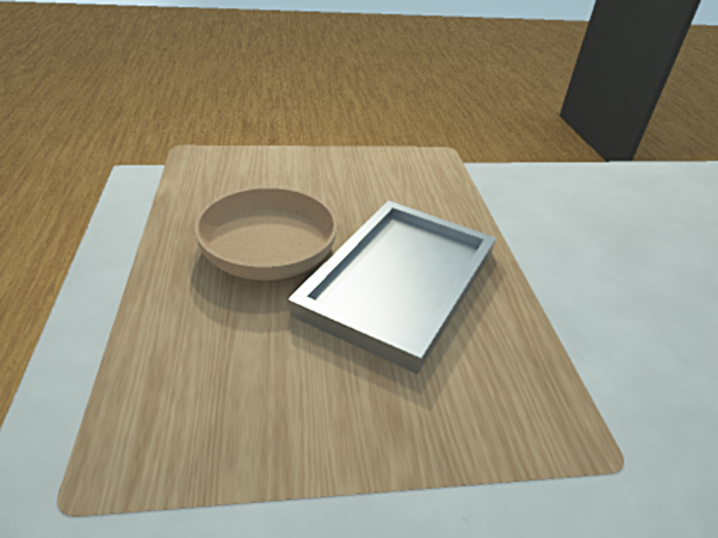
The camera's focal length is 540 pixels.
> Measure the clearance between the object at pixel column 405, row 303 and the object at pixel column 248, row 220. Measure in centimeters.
0.6 centimeters.
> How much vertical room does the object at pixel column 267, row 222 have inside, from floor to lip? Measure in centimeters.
2.0 centimeters.
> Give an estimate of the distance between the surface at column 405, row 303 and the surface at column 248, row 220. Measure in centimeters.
17.7 centimeters.
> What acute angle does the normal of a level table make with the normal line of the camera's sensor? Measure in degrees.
51 deg.
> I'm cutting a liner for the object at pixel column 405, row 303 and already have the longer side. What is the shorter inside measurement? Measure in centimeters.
9.3 centimeters.
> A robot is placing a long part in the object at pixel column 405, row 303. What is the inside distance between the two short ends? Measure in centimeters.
15.3 centimeters.
